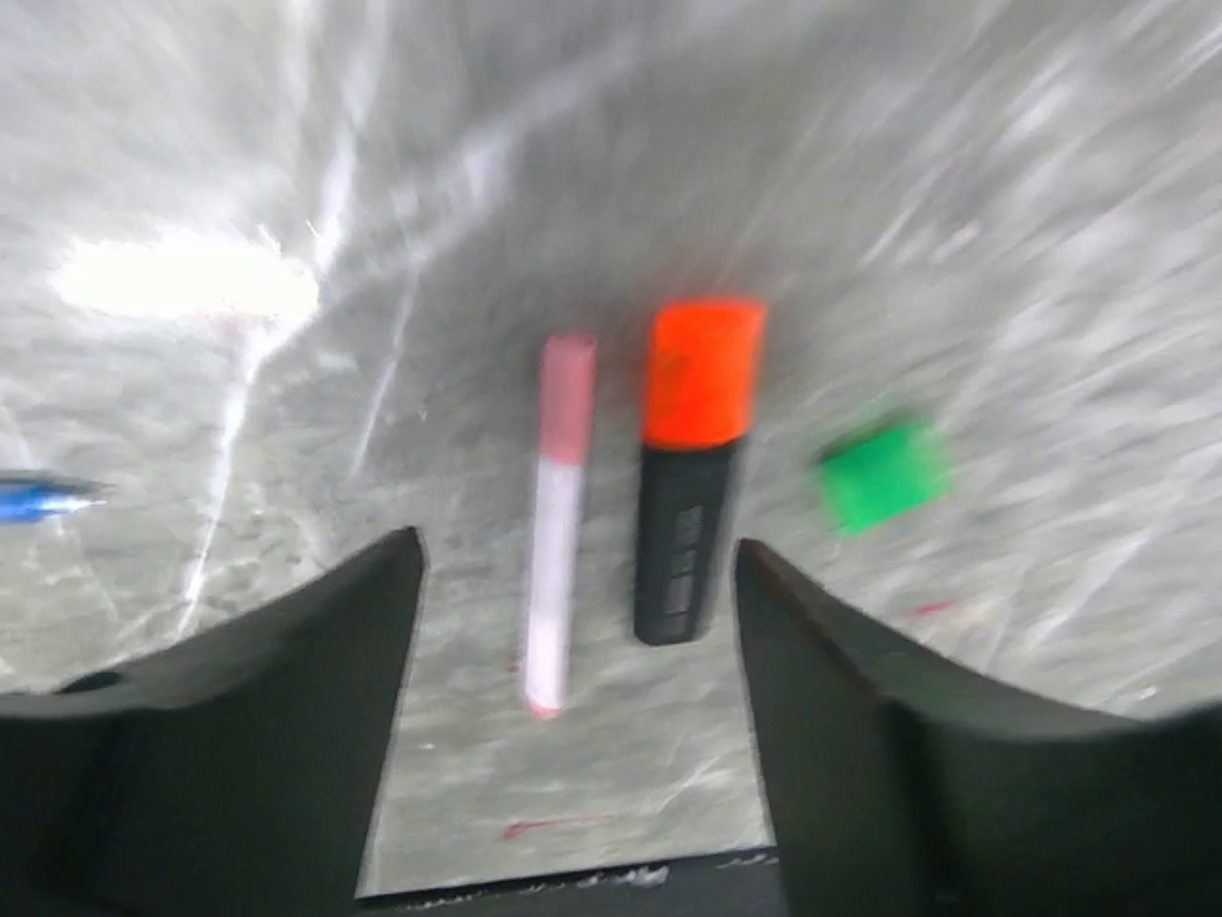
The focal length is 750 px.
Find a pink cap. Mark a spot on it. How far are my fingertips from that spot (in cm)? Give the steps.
Where the fingertips would meet: at (578, 552), depth ~ 14.9 cm
Pink cap: at (566, 400), depth ~ 18.2 cm
Ahead = object depth - fingertip depth = 18.2 - 14.9 = 3.3 cm
Right of the fingertips ~ -0.4 cm
Down from the fingertips ~ -3.3 cm
Distance = sqrt(ahead**2 + right**2 + down**2) = sqrt(3.3**2 + (-0.4)**2 + (-3.3)**2) = 4.7 cm
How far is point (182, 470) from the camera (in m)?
0.180
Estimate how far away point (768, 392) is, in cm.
20.2
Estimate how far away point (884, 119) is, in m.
0.171
